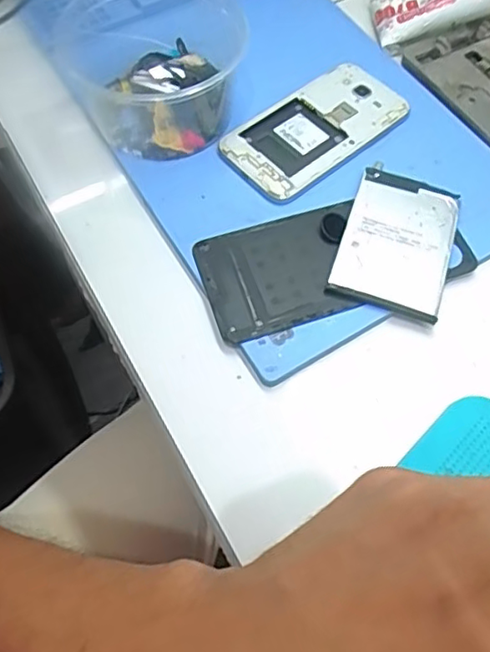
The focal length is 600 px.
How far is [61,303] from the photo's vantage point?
0.952 metres

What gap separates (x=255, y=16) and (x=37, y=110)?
0.200 metres

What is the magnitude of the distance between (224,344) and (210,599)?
0.568 feet

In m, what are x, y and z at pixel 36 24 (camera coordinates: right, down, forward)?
(-0.153, -0.221, 0.425)

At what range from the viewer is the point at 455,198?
14.57 inches

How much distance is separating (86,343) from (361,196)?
2.739ft

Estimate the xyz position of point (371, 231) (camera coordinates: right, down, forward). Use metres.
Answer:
(0.077, -0.057, 0.355)

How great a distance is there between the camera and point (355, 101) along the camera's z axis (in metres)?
0.403

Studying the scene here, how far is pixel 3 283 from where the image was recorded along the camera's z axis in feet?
3.081

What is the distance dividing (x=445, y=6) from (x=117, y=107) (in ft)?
0.814

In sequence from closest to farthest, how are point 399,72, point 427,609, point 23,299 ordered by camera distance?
point 427,609 < point 399,72 < point 23,299

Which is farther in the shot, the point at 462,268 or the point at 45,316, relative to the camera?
the point at 45,316

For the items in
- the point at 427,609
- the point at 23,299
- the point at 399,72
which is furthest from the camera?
the point at 23,299

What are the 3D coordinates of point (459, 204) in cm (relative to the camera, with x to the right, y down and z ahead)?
(13.5, -7.7, 36.8)

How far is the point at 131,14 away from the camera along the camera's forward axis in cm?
43.5

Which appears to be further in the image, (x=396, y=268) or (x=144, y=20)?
(x=144, y=20)

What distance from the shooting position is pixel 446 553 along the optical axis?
145 millimetres

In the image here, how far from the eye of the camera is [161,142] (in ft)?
1.257

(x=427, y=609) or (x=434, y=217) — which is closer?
(x=427, y=609)

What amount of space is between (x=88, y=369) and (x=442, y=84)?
0.874 metres

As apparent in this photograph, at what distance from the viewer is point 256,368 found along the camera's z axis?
0.327m

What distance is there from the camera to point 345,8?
479mm

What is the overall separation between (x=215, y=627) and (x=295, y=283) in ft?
0.689
